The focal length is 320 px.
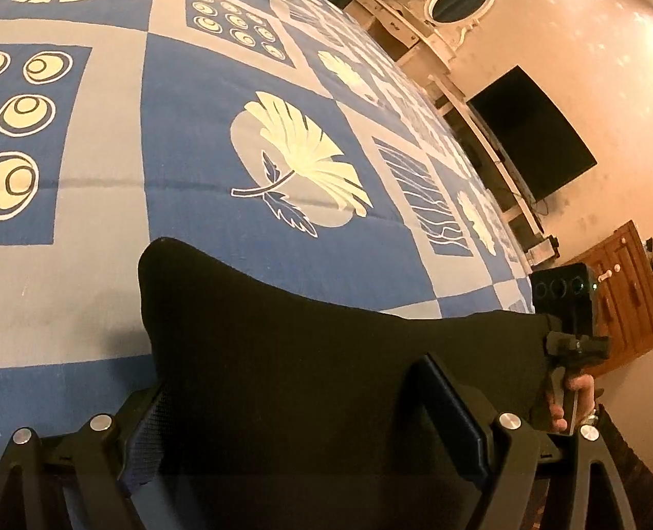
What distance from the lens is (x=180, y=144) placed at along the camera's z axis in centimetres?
15.6

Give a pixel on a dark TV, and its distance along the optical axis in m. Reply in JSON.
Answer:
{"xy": [530, 134], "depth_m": 1.510}

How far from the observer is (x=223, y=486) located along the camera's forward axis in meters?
0.07

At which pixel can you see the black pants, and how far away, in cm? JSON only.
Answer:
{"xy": [304, 365], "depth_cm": 9.8}

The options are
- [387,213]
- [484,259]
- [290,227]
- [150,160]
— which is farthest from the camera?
[484,259]

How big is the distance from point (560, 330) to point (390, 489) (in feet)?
0.77

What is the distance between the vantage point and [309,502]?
0.252ft

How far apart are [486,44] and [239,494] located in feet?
9.37

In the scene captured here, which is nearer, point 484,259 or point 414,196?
point 414,196

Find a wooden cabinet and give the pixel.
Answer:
[628,288]

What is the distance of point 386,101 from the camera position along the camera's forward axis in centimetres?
54.6

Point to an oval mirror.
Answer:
[459, 1]

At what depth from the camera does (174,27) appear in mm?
211

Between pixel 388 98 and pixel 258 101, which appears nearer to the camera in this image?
pixel 258 101

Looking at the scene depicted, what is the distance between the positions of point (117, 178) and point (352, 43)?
852 millimetres

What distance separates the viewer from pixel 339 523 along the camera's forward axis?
7.6 centimetres

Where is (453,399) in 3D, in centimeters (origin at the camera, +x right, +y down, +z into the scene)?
(4.0, 4.1, 8.6)

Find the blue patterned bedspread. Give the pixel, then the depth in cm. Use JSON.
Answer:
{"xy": [181, 83], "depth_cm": 18.2}

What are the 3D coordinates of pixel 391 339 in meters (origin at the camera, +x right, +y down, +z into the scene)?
(0.026, 0.029, 0.121)

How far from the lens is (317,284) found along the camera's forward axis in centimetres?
18.0

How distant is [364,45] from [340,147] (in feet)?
2.64

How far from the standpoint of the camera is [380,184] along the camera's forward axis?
1.036 ft
